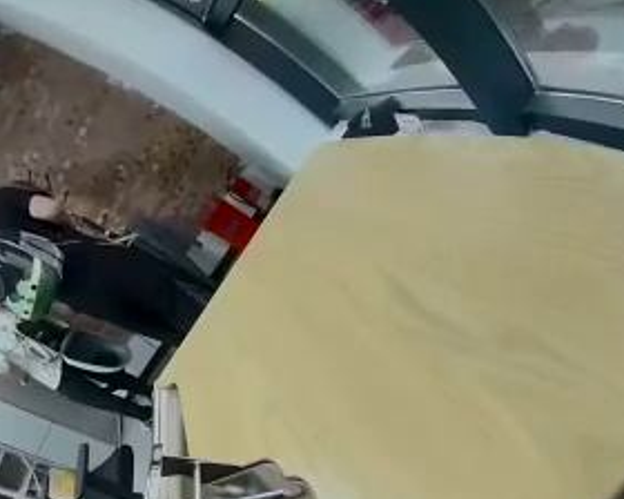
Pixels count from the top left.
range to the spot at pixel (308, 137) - 1.63 meters.
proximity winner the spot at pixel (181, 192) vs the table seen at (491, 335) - The table seen at (491, 335).
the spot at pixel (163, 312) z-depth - 1.40 meters.
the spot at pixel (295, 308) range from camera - 0.42 meters.
